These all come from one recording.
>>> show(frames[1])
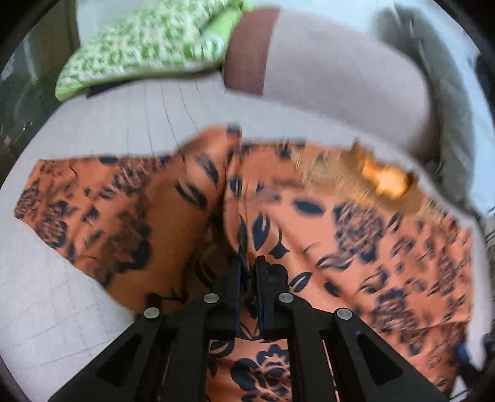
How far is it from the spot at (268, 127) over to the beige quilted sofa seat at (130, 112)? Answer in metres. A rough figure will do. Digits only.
0.25

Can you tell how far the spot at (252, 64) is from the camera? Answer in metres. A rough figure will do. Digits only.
0.26

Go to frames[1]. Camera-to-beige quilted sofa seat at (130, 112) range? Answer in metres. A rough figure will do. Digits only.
0.26

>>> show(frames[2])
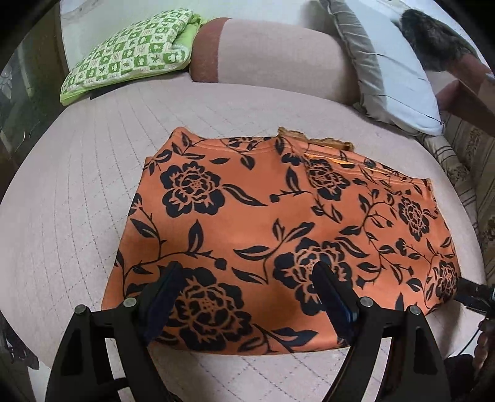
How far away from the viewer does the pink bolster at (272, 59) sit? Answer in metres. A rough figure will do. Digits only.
0.37

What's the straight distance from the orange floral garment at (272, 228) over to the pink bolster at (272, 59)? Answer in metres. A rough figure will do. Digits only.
0.46

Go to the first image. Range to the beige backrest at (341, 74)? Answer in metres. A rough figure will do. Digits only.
0.24

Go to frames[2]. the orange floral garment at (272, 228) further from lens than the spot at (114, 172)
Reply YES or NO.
NO

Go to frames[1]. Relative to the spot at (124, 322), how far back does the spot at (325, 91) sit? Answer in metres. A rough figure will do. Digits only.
0.17

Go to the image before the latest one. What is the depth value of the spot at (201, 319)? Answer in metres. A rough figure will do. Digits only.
0.06

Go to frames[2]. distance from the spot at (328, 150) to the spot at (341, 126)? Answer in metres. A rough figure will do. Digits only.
0.18

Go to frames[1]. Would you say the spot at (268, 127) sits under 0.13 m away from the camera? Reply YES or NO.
NO

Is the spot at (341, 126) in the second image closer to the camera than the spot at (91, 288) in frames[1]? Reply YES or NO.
NO

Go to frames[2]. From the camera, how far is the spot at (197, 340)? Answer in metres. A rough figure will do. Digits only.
0.12

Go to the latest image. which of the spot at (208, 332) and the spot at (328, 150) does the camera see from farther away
spot at (328, 150)

